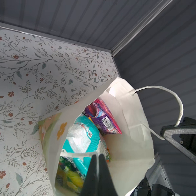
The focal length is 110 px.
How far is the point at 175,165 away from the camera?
652 millimetres

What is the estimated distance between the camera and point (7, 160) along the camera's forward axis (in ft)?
0.916

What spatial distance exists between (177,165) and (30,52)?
0.924 m

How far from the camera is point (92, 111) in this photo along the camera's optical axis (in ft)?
0.891

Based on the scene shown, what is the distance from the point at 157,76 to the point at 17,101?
699 millimetres

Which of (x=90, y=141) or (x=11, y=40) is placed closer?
(x=90, y=141)

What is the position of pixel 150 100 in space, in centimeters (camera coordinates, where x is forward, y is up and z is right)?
(70.7, -1.3, 33.6)

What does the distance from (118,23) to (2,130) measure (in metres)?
0.691

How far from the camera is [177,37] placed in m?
0.568

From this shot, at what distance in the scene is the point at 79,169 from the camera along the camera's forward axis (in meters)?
0.203

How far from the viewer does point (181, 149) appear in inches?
7.55

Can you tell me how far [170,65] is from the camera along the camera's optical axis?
1.985ft

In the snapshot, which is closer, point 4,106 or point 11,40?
point 4,106

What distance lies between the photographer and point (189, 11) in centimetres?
52.5

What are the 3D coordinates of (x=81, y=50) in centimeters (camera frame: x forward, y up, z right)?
(61.1, 24.6, -9.0)

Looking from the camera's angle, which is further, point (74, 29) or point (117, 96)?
point (74, 29)

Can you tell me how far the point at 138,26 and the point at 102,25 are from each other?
0.817 feet
